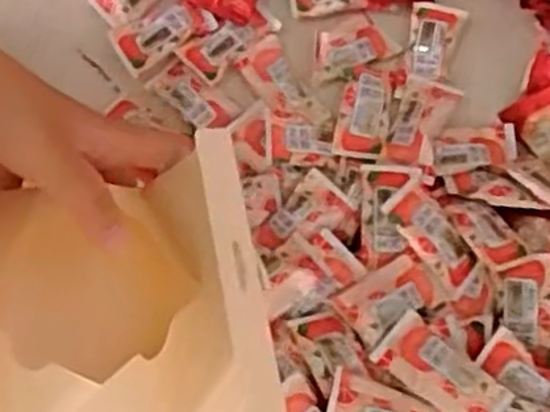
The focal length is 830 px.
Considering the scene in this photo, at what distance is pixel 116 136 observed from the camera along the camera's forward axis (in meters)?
0.373

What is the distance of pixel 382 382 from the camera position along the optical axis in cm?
51.0

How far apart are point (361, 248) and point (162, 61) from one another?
0.612 ft

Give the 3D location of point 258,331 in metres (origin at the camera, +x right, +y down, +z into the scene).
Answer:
(-0.007, 0.050, 0.343)

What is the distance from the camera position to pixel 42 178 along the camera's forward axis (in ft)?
1.121

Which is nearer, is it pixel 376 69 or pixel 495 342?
pixel 495 342

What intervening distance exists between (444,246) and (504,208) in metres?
0.055

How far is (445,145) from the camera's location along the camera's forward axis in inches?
22.63

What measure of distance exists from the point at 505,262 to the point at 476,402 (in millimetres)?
90

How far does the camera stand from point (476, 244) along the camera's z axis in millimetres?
537

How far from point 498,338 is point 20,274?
29.2 centimetres

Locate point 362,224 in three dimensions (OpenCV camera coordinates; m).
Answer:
(0.056, 0.011, 0.550)

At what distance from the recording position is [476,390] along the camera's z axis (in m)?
0.497

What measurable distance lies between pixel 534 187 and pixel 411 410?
166 mm

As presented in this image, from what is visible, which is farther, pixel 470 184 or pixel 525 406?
pixel 470 184

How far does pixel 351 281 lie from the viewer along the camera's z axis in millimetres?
531

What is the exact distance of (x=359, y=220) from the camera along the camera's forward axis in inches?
21.93

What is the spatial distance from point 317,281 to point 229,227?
18.1 centimetres

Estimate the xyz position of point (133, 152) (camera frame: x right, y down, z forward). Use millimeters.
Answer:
(-66, -25, 384)

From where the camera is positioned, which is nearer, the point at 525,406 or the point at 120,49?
the point at 525,406

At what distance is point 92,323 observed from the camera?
1.207ft
